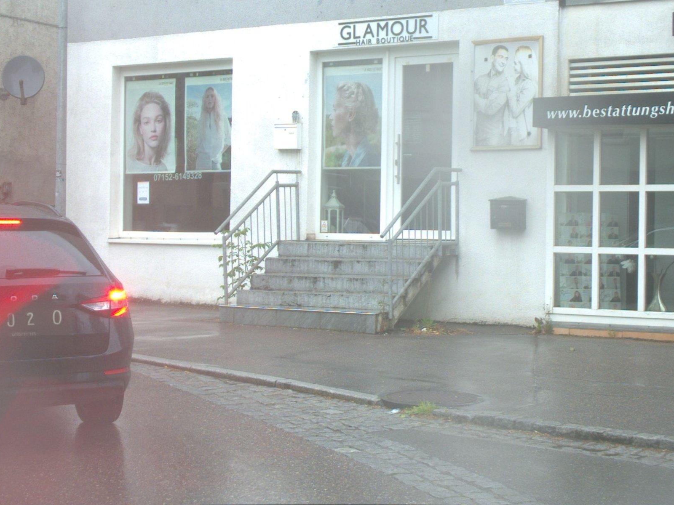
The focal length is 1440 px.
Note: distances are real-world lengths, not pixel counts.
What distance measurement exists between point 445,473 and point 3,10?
53.4 feet

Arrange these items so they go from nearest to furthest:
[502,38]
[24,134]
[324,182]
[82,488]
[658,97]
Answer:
[82,488]
[658,97]
[502,38]
[324,182]
[24,134]

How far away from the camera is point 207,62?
19.2 meters

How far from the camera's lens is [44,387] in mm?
8449

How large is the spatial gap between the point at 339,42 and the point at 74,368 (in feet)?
33.2

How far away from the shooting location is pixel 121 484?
26.1 ft

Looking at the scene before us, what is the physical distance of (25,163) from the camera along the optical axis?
23139mm

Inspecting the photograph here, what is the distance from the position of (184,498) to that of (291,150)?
1100cm

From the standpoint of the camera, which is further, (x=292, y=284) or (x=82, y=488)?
(x=292, y=284)

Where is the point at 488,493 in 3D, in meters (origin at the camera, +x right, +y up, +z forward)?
(0.82, -1.29, 7.81)

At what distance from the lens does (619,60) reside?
15961 millimetres

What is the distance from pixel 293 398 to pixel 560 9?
6.92 metres

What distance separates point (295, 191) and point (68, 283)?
981 cm

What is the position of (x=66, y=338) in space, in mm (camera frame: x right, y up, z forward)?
(-1597, -502, 8503)

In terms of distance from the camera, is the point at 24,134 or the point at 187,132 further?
the point at 24,134

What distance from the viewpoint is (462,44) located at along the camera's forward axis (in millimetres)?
17088

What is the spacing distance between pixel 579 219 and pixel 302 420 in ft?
21.5

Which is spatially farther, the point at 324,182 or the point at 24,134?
the point at 24,134

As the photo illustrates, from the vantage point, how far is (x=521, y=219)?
53.5ft

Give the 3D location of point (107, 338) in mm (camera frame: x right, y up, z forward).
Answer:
(-1361, -504, 8527)

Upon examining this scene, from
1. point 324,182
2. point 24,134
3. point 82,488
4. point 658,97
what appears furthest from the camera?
point 24,134

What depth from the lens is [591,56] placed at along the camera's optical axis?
16095 millimetres

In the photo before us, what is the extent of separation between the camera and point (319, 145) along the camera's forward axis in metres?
18.1
